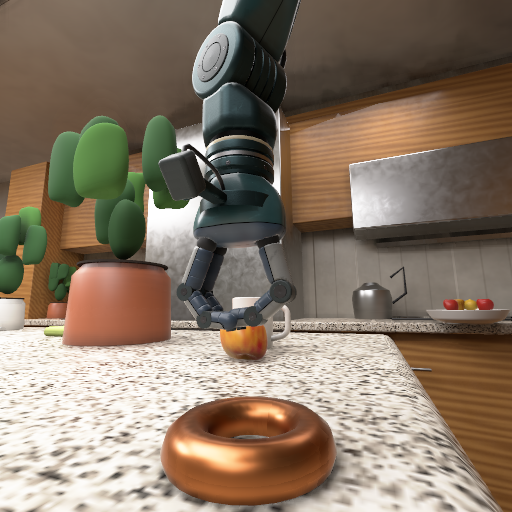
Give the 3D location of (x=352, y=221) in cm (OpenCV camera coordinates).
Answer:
(62.3, -22.3, 191.8)

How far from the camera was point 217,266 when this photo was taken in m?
0.257

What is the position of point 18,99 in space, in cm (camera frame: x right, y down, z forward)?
(-207.4, -136.6, 259.2)

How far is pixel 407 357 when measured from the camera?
151.1 cm

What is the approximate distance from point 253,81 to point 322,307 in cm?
207.0

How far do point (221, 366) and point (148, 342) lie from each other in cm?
32.1

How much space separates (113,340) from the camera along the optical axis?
61.3 centimetres

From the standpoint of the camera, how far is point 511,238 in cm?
184.4

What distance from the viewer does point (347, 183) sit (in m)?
1.995

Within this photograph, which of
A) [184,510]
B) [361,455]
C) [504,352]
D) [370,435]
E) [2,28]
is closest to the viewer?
[184,510]

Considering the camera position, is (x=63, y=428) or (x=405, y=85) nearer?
(x=63, y=428)

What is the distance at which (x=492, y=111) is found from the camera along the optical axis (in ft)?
5.752

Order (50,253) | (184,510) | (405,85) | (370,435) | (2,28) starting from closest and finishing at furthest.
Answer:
(184,510) → (370,435) → (2,28) → (405,85) → (50,253)

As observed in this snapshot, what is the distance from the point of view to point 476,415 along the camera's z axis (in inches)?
54.12

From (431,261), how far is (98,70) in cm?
281.4

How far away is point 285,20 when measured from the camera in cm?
25.9

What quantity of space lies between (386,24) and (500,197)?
1.320 meters

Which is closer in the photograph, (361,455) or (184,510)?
(184,510)

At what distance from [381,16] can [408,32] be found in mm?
255

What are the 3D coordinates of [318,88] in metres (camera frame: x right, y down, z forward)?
(0.525, -1.407, 2.493)

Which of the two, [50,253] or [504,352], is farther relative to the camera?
[50,253]

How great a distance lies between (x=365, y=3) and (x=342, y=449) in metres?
2.396

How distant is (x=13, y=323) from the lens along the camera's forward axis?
1.131 meters
